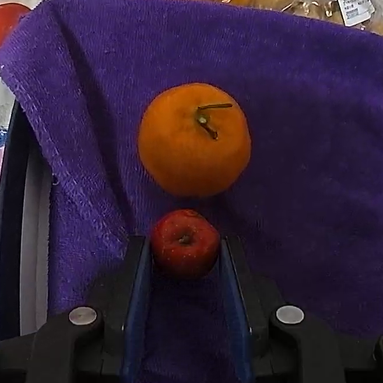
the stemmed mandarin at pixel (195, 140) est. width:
4.1 cm.
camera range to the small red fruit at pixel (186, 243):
11.5 cm.
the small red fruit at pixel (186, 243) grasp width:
2.3 cm.
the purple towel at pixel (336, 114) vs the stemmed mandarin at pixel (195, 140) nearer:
The stemmed mandarin.
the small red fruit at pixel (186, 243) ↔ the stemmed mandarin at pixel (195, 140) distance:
3.4 cm.
